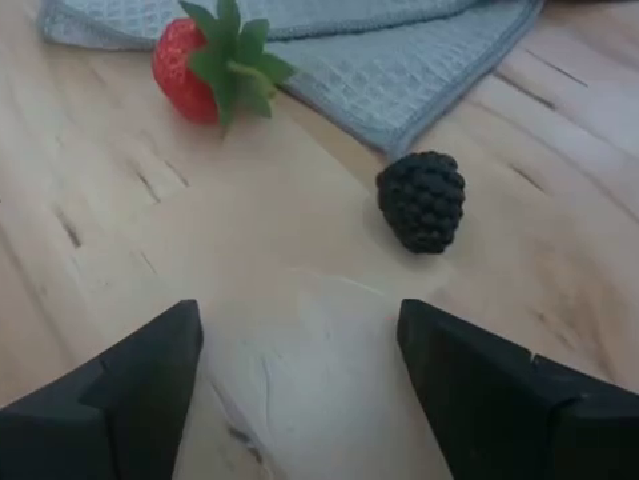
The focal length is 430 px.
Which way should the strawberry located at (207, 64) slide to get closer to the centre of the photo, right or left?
right
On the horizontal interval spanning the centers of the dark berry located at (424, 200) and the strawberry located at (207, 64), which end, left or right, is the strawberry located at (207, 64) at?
left
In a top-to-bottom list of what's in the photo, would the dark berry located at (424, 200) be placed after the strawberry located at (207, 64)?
yes
